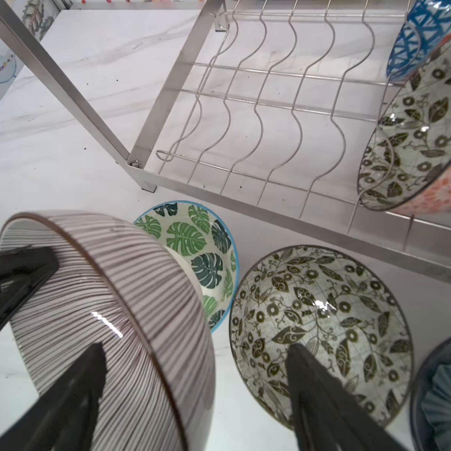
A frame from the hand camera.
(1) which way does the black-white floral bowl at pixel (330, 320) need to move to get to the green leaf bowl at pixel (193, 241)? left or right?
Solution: Left.
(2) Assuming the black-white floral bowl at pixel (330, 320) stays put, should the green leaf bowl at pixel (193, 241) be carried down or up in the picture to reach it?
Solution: Down.
